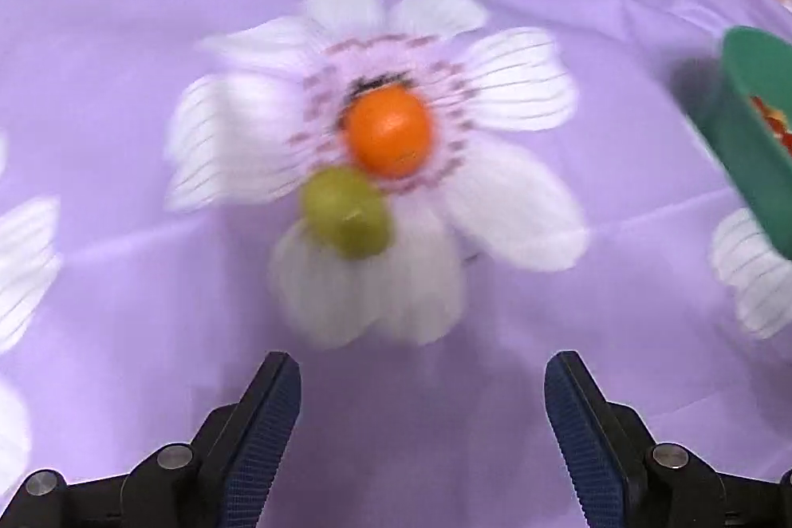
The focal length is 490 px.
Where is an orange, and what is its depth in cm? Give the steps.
Location: (389, 129)
Endpoints: (345, 148), (435, 118)
Apparent size = √((435 - 345)² + (148 - 118)²) = 95 px
Actual size ≈ 4.5 cm
Depth = focal length × actual size / apparent size = 490 × 4.5 / 95 = 23.2 cm
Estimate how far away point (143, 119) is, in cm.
22.3
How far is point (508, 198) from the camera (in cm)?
25.6
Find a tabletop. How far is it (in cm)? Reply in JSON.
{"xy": [112, 85], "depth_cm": 23.7}
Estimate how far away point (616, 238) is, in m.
0.25
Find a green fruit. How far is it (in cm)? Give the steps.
Location: (348, 214)
Endpoints: (327, 167), (361, 259)
Apparent size = √((361 - 327)² + (259 - 167)²) = 98 px
Actual size ≈ 4.2 cm
Depth = focal length × actual size / apparent size = 490 × 4.2 / 98 = 21.0 cm
